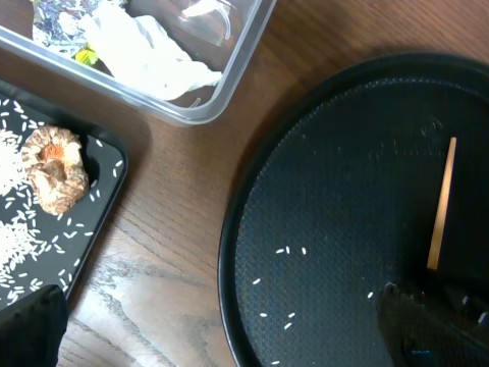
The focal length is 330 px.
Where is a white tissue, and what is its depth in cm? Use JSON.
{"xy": [152, 66], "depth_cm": 24.5}
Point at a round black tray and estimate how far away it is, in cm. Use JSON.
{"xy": [328, 225], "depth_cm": 28.4}
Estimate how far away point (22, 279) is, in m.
0.254
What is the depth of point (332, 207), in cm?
28.4
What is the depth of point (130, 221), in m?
0.267
